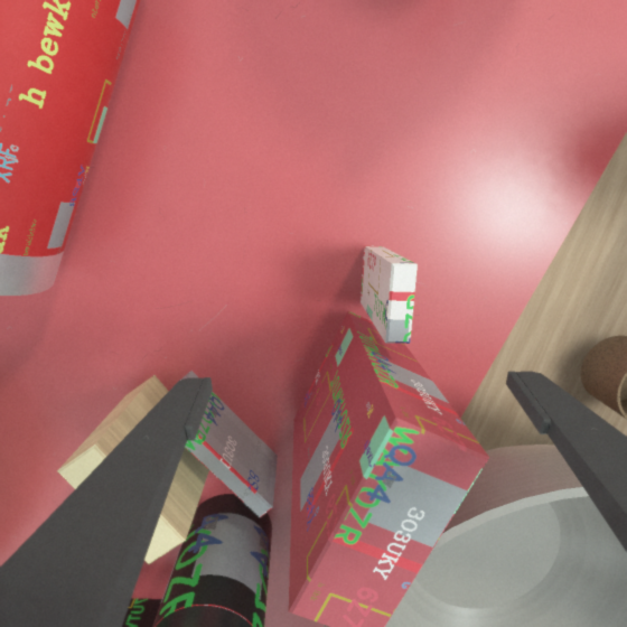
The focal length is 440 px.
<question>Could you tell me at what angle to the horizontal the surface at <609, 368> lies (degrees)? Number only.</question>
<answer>89</answer>
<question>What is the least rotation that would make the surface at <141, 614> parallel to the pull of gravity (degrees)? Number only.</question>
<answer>0</answer>
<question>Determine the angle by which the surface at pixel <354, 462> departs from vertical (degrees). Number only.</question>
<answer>0</answer>
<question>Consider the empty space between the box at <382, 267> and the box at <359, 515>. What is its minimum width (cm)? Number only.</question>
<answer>0.6</answer>
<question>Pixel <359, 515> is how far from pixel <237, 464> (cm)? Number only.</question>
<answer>9.0</answer>
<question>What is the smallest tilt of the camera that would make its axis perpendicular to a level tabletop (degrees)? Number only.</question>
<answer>14</answer>
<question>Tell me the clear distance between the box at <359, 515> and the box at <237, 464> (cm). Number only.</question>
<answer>2.0</answer>
